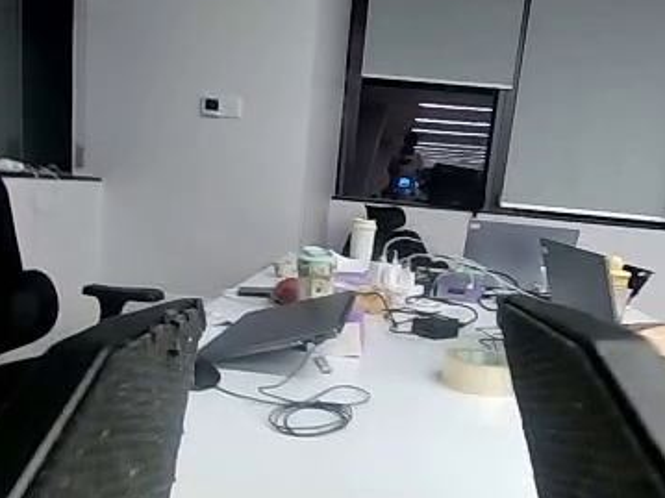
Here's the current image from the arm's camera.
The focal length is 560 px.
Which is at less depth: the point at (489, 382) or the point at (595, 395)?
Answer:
the point at (595, 395)
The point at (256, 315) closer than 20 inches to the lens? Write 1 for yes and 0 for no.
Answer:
0
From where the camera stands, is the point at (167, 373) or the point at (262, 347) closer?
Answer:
the point at (167, 373)
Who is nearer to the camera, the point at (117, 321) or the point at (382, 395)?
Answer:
the point at (117, 321)
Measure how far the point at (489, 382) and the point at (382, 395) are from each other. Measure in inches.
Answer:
approximately 6.3 inches
